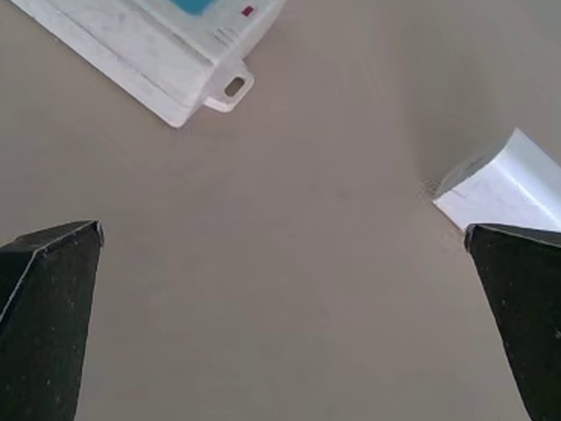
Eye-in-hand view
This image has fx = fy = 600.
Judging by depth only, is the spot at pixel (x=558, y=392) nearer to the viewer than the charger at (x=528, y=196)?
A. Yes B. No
A
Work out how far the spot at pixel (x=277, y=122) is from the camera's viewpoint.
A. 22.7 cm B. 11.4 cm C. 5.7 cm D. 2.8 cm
A
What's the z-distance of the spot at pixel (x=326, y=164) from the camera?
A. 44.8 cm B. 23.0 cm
B
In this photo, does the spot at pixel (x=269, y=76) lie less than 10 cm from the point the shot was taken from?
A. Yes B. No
B
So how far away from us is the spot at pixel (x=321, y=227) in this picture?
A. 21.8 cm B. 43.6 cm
A
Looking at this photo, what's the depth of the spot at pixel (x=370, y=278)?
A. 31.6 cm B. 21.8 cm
B
